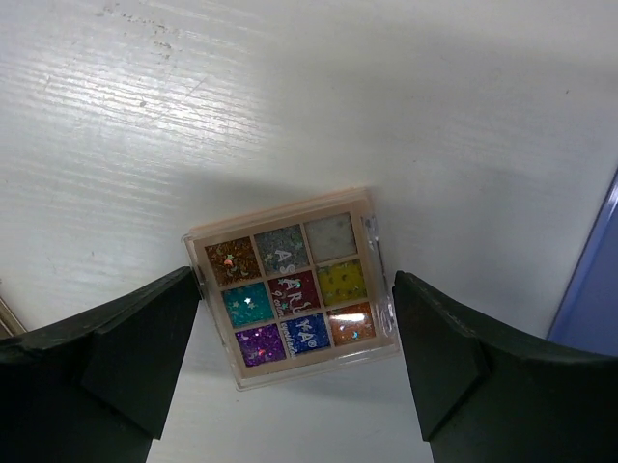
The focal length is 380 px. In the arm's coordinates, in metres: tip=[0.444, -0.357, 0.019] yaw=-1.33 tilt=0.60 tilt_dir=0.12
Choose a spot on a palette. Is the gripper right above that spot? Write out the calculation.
Palette: at (291, 275)
Spot straight below the gripper: (293, 277)
Offset right in the image ~ -0.001 m
Offset up in the image ~ 0.001 m
Image right, in the arm's axes = (cos(yaw), sin(yaw)) = (cos(-1.33), sin(-1.33)) = (0.238, -0.971)
Image up, in the arm's axes = (-sin(yaw), cos(yaw)) = (0.971, 0.238)
Move = offset right * image right + offset up * image up = -0.001 * (0.238, -0.971) + 0.001 * (0.971, 0.238) = (0.001, 0.001) m
Goal = tip + move = (0.444, -0.357) + (0.001, 0.001) = (0.445, -0.356) m
Length of the move = sqrt(0.001**2 + 0.001**2) = 0.001 m
Lined up (within 0.02 m)? 0.001 < 0.02, so yes
